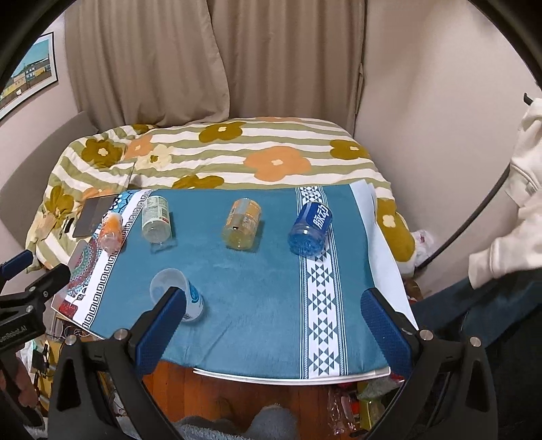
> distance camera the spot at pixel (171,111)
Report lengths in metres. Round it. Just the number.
1.24
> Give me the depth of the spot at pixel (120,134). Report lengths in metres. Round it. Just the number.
1.13
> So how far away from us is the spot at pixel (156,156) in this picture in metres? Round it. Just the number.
1.01
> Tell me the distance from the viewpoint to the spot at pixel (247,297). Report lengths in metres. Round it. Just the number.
0.33
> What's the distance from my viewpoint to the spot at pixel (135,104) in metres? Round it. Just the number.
1.13
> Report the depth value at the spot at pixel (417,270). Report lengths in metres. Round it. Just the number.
0.57
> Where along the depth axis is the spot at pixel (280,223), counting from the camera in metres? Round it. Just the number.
0.43
